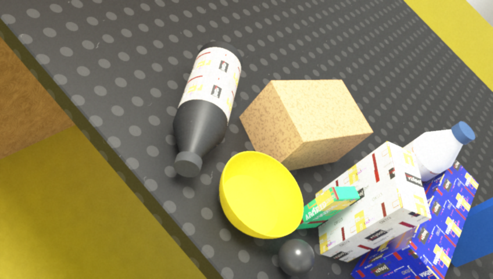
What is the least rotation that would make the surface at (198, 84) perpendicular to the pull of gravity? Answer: ~46 degrees
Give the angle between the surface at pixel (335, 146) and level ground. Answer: ~90 degrees
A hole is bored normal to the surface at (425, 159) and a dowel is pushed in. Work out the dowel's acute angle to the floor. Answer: ~0 degrees
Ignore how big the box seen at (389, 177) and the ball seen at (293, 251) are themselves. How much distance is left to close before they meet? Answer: ~3.9 cm
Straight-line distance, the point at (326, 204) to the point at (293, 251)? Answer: ~6.9 cm
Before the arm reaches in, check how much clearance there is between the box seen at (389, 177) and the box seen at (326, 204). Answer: ~0.4 cm
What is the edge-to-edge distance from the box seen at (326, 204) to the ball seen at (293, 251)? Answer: ~2.9 cm
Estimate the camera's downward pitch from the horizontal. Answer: ~43 degrees
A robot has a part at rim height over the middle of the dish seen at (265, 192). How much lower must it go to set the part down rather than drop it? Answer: ~3.3 cm
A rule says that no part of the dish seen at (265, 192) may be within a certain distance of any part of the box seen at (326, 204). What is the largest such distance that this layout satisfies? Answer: ~0.6 cm
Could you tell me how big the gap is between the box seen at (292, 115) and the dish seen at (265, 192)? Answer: ~0.8 cm
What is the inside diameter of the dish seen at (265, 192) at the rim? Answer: ~11.0 cm
